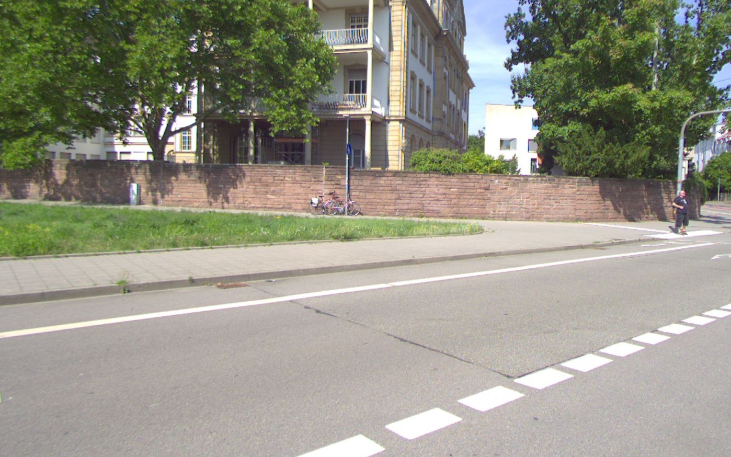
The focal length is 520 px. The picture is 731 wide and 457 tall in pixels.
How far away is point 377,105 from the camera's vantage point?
36.7m

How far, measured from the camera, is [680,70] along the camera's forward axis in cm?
2869

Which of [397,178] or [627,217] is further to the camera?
[627,217]

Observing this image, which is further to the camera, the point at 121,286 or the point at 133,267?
the point at 133,267

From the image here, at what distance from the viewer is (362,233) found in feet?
48.0

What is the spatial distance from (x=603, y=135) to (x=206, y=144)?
29.7 meters

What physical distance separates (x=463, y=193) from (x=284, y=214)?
8.77m

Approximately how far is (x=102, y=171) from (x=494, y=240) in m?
23.5

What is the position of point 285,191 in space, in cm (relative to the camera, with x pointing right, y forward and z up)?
(-394, 2588, 177)

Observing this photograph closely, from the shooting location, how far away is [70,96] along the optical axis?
27606 mm

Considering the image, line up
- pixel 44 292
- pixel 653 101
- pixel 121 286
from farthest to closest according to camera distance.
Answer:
pixel 653 101 → pixel 121 286 → pixel 44 292

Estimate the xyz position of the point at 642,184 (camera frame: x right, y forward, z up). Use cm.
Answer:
(1549, 2821, 234)

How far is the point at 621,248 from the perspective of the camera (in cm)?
1547

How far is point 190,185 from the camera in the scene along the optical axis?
2749 centimetres

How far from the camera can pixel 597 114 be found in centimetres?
2744

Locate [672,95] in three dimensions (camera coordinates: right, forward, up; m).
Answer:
(15.18, 24.65, 6.33)

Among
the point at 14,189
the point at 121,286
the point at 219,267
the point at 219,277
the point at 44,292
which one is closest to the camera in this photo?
the point at 44,292

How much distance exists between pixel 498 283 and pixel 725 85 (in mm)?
24865

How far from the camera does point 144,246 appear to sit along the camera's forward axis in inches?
436

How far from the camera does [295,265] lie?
10.0 metres

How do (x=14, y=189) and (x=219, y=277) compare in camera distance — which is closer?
(x=219, y=277)

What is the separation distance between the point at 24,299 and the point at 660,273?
10826mm

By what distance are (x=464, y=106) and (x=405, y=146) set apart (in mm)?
33852
